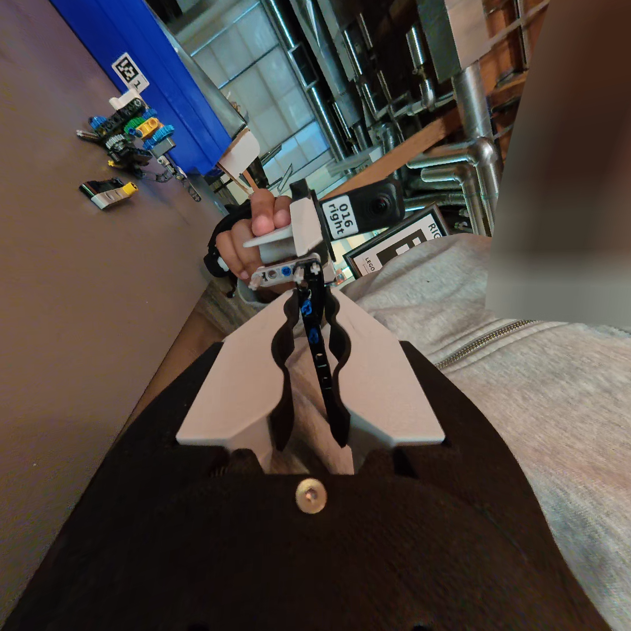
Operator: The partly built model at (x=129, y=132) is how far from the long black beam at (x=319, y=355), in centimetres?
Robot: ~24.9 centimetres
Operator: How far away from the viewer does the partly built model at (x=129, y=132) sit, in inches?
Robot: Its depth is about 8.8 inches.
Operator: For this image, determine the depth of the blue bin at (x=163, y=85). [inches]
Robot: Around 15.5 inches.
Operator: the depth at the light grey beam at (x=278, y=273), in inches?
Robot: 5.6 inches from the camera.
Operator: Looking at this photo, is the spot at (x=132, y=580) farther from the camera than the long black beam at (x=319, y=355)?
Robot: No
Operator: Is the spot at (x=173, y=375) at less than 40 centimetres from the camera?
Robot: Yes
